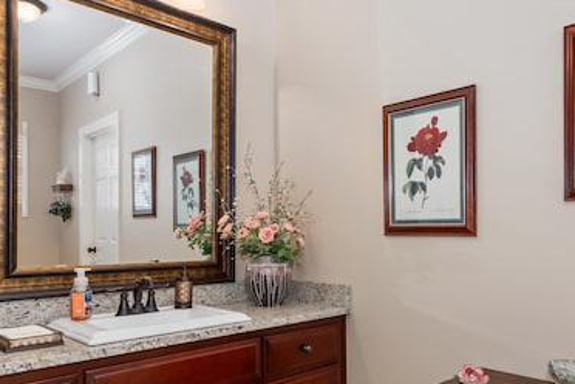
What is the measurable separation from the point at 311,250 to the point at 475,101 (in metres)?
1.15

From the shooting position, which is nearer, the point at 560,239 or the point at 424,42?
the point at 560,239

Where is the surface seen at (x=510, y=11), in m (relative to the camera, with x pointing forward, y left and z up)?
(1.73, -0.83, 0.66)

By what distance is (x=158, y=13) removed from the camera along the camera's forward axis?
8.15ft

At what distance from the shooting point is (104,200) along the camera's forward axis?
2289 mm

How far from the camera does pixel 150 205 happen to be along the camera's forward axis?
2.41m

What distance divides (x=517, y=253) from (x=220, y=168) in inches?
61.2

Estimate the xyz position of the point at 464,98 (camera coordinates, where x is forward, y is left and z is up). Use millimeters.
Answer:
(1840, -703, 368)

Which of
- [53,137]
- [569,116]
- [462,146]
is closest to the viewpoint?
[569,116]

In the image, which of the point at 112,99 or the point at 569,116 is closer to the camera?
the point at 569,116

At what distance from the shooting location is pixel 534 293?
1564 mm

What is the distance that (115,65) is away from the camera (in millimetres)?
2365

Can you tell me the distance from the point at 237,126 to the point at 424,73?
108cm

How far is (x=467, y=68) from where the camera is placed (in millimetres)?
1856

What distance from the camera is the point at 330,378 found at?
2.21 metres

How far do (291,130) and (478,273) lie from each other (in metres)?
1.38

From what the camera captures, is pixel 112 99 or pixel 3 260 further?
pixel 112 99

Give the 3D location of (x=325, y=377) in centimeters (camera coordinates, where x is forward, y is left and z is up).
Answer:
(219, -18, -88)

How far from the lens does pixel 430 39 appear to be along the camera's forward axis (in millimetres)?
2018

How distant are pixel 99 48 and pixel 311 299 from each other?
4.91ft

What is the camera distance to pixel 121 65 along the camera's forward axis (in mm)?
2380

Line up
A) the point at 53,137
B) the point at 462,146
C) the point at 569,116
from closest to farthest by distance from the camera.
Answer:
the point at 569,116, the point at 462,146, the point at 53,137

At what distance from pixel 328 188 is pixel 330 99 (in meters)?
0.45
